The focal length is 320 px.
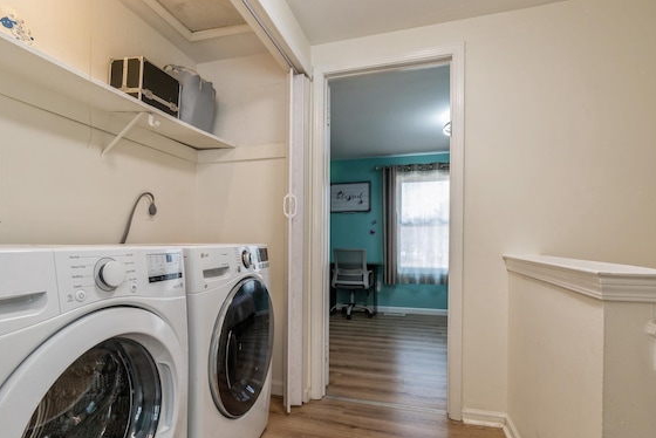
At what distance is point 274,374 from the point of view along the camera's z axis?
1.99 meters

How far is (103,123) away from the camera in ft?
4.88

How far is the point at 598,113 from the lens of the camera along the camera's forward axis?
67.6 inches

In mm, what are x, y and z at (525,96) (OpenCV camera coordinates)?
(1040, -645, 1794)

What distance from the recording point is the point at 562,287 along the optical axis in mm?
1133

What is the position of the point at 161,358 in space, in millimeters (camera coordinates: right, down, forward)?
(-476, 399, 875)

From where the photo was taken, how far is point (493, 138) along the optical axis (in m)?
1.81

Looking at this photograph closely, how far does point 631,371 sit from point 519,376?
782 mm

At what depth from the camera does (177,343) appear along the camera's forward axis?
2.99 ft

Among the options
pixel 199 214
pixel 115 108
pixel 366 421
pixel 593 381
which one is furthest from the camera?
pixel 199 214

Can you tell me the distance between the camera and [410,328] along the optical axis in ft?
12.2

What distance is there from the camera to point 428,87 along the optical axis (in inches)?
105

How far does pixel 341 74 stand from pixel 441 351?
2.45 meters

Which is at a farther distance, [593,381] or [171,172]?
[171,172]

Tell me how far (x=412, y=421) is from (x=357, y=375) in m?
0.63

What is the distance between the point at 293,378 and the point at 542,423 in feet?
3.84

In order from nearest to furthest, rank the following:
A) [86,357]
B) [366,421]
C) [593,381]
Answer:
[86,357], [593,381], [366,421]

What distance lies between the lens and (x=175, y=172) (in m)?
1.97

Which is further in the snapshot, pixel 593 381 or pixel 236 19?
pixel 236 19

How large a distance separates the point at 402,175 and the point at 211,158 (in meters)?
3.12

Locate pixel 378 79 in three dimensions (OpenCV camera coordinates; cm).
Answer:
(38, -107, 253)

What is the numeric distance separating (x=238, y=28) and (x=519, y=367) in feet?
7.62
